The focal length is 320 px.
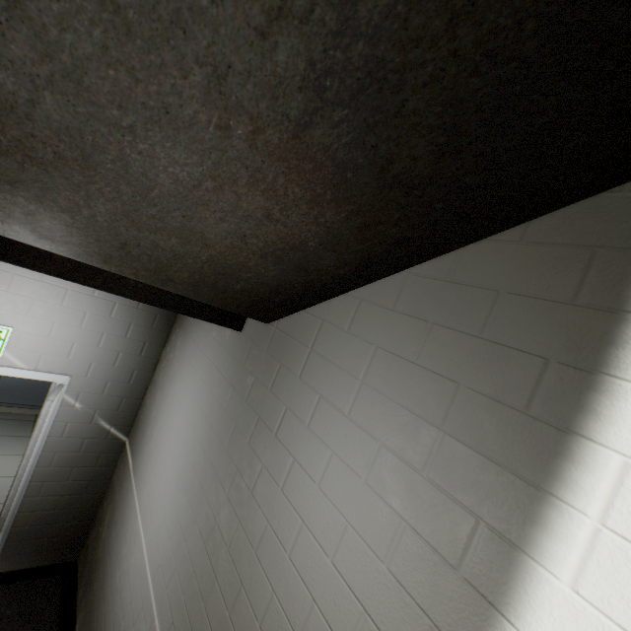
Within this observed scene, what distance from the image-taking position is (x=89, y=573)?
323 cm

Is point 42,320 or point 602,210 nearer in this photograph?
point 602,210

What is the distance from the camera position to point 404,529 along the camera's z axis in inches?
41.1

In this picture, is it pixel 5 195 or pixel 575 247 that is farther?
pixel 5 195

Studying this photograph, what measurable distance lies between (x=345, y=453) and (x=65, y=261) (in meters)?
1.69

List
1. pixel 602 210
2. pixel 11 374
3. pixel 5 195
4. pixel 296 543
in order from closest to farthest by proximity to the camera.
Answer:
pixel 602 210 < pixel 5 195 < pixel 296 543 < pixel 11 374

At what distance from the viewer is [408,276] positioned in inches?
52.7

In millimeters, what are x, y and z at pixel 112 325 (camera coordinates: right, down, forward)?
(-2078, 106, 3236)

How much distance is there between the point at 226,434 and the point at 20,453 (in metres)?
4.91

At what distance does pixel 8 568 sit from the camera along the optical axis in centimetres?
325

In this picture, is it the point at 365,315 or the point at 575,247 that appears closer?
the point at 575,247

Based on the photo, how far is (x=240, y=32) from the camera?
597mm

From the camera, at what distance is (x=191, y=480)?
2.21 m

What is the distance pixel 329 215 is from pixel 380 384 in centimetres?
69

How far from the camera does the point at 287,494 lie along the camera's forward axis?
149 cm

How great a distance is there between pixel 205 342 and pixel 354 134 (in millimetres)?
2336

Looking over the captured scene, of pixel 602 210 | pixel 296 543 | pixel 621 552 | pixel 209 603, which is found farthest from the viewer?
pixel 209 603

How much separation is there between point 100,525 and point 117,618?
4.23 ft

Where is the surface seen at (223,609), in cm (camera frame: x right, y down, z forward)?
(-46, 147, 158)

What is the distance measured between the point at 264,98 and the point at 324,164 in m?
0.22

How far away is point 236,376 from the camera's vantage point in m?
2.18

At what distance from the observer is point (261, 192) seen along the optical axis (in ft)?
3.22

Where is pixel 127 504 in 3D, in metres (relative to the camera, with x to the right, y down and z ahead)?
(-1.78, 1.79, 3.00)
